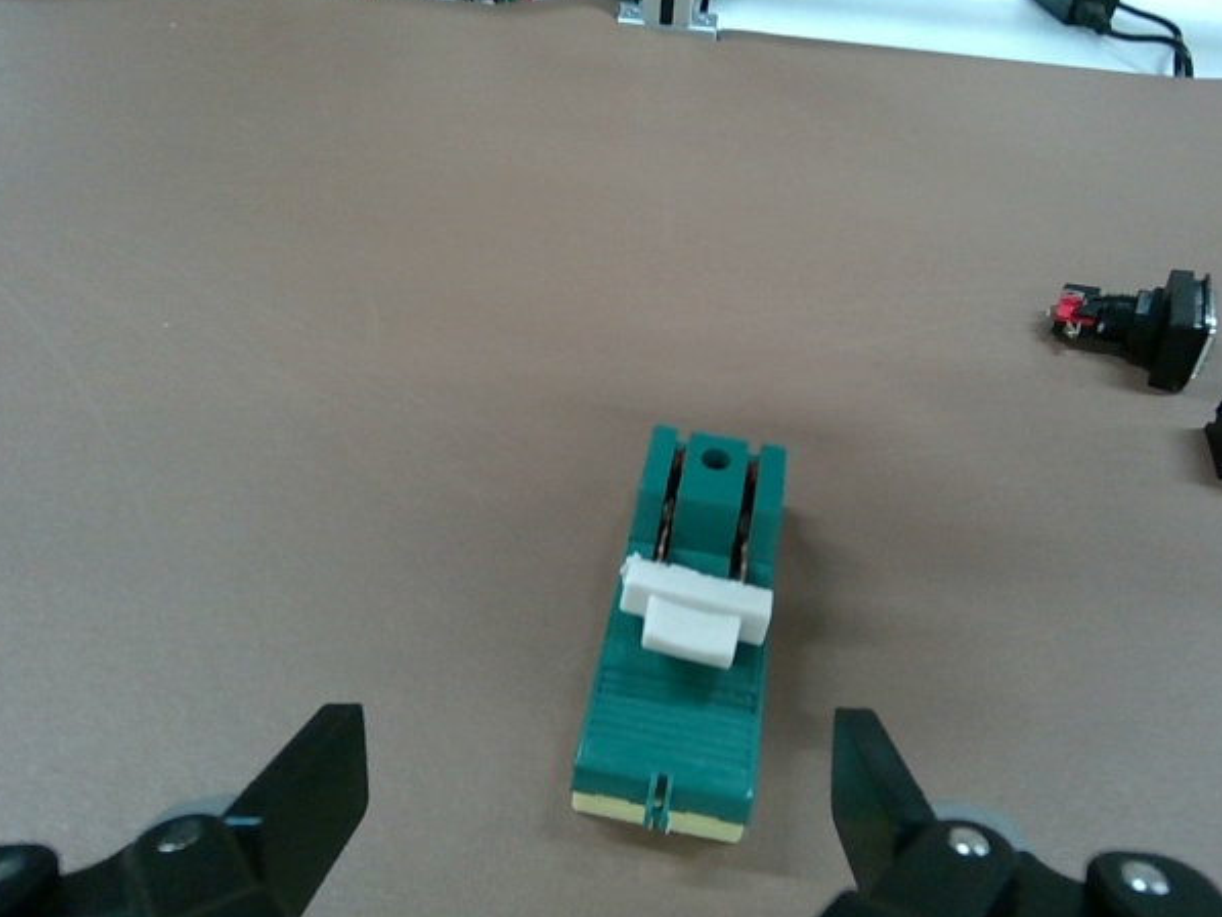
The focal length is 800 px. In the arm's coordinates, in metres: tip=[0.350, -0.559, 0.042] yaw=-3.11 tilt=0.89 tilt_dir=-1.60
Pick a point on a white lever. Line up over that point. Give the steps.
White lever: pixel (696, 610)
Where the gripper would land: (595, 844)
Offset right in the image ≈ 0.022 m
Offset up in the image ≈ 0.040 m
Image right, in the arm's axes = (cos(yaw), sin(yaw)) = (cos(-3.11), sin(-3.11)) = (-1.000, -0.032)
Image up, in the arm's axes = (-sin(yaw), cos(yaw)) = (0.032, -1.000)
Move = offset right × image right + offset up × image up = 0.022 × (-1.000, -0.032) + 0.040 × (0.032, -1.000) = (-0.021, -0.041) m
Goal = tip + move = (0.350, -0.559) + (-0.021, -0.041) = (0.329, -0.600) m
Distance to move = √((-0.021)² + (-0.041)²) = 0.046 m
Lined up to begin with (within 0.02 m)? 0.046 ≥ 0.02, so no
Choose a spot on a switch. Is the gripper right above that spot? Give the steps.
Switch: pixel (680, 670)
Where the gripper would land: (595, 844)
Offset right in the image ≈ 0.020 m
Offset up in the image ≈ 0.033 m
Image right, in the arm's axes = (cos(yaw), sin(yaw)) = (cos(-3.11), sin(-3.11)) = (-1.000, -0.032)
Image up, in the arm's axes = (-sin(yaw), cos(yaw)) = (0.032, -1.000)
Move = offset right × image right + offset up × image up = 0.020 × (-1.000, -0.032) + 0.033 × (0.032, -1.000) = (-0.019, -0.034) m
Goal = tip + move = (0.350, -0.559) + (-0.019, -0.034) = (0.331, -0.593) m
Distance to move = √((-0.019)² + (-0.034)²) = 0.039 m
Lined up (within 0.02 m)? 0.039 ≥ 0.02, so no
